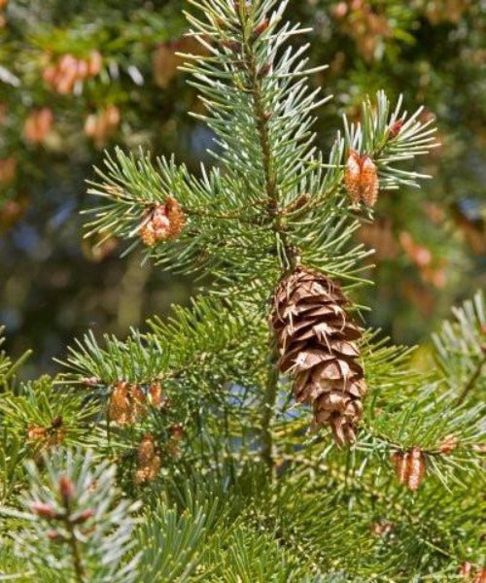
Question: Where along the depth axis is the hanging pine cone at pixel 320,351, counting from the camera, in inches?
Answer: About 23.1 inches.

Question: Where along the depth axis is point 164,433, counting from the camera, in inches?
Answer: About 25.2 inches.

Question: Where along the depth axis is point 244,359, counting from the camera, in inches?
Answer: About 25.6 inches.

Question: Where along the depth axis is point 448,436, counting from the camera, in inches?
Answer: About 23.5 inches.

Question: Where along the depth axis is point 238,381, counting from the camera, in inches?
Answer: About 25.7 inches.

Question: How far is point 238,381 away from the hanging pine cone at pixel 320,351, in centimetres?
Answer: About 7.6 centimetres.

